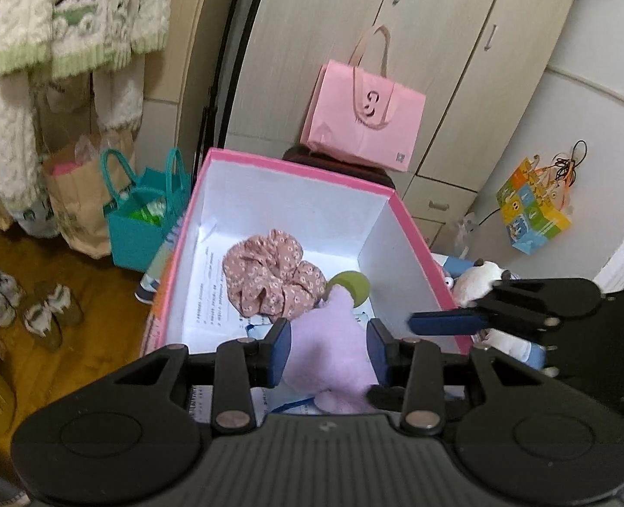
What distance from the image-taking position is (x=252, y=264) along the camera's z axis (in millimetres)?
304

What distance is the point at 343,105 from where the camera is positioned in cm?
81.7

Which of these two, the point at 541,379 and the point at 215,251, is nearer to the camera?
the point at 541,379

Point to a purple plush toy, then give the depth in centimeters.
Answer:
(331,351), 21.7 centimeters

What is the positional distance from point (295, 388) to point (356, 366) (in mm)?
52

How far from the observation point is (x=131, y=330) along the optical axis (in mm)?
898

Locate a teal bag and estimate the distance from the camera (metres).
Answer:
(144,225), 0.768 metres

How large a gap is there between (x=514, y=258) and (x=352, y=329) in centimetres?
102.6

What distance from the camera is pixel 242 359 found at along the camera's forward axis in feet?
0.308

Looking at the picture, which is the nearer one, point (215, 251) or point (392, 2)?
point (215, 251)

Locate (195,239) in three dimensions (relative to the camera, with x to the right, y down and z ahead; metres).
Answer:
(-0.116, -0.013, 0.308)

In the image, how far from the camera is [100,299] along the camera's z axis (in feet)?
3.020

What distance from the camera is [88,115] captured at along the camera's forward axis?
2.766ft

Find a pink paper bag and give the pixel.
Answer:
(365, 108)

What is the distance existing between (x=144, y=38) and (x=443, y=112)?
96.0cm

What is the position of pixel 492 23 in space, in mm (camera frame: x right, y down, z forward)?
(579, -751, 729)

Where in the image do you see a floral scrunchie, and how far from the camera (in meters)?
[270,277], 0.289 meters

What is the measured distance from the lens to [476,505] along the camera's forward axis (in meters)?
0.034

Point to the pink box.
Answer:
(296,167)

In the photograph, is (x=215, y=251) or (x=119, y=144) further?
(x=119, y=144)

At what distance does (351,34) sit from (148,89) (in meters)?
0.674

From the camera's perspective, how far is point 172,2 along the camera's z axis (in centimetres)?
69.0

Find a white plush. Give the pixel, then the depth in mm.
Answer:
[478, 277], 371 mm
